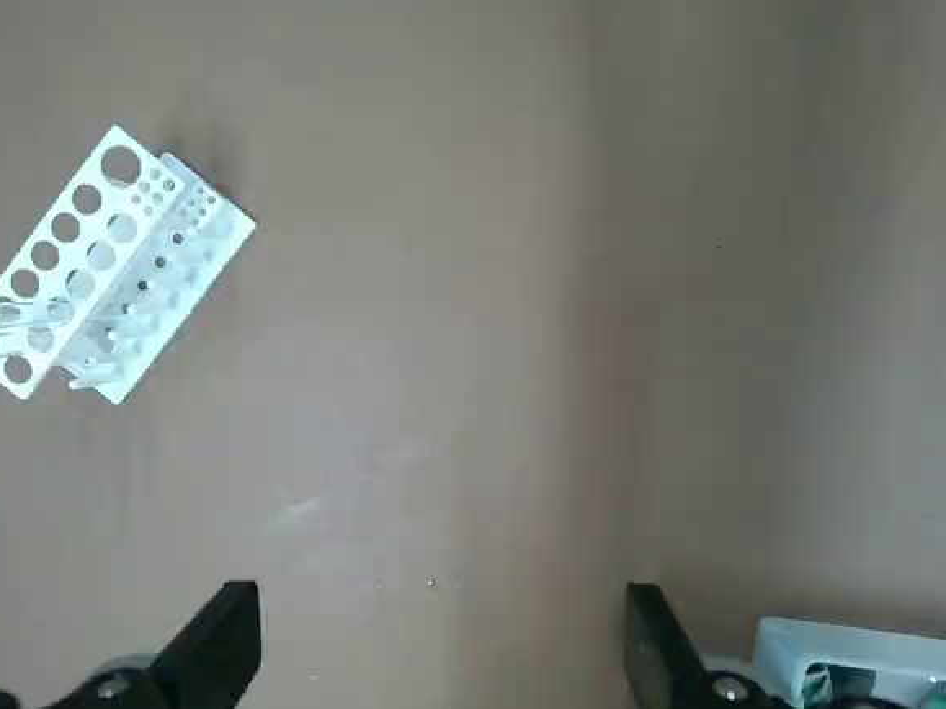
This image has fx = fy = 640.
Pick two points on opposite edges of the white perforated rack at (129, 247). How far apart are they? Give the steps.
Actual size ≈ 23.9 cm
Edges: (17, 395), (189, 169)
Apparent size = √((189 - 17)² + (395 - 169)²) = 284 px
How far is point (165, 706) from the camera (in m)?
0.096
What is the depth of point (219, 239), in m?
0.579
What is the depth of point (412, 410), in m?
0.609
